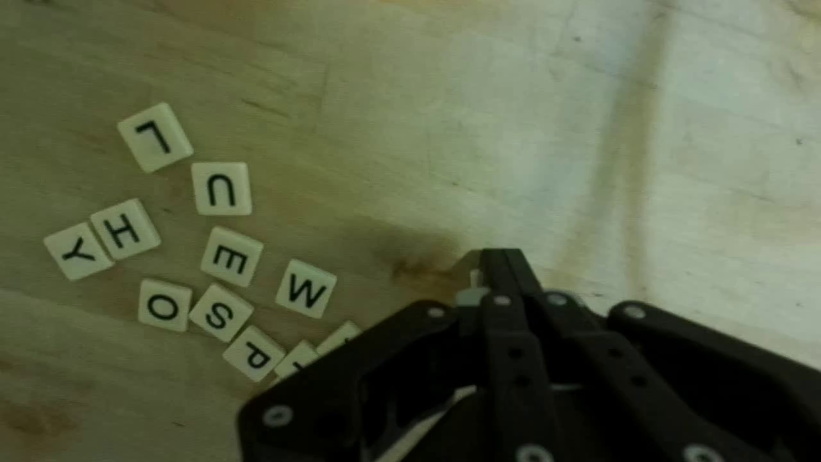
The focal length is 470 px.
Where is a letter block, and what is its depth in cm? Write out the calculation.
Pixel: (254, 353)
Endpoints: (236, 338), (272, 369)
Apparent size = √((272 − 236)² + (369 − 338)²) = 48 px
Actual size ≈ 1.9 cm
Distance = focal length × actual size ÷ apparent size = 470 × 1.9 ÷ 48 = 18.6 cm
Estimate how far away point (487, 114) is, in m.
0.158
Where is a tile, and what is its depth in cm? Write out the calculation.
Pixel: (232, 254)
Endpoints: (205, 247), (256, 266)
Apparent size = √((256 − 205)² + (266 − 247)²) = 54 px
Actual size ≈ 1.9 cm
Distance = focal length × actual size ÷ apparent size = 470 × 1.9 ÷ 54 = 16.5 cm
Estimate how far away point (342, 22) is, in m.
0.149
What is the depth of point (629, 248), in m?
0.172
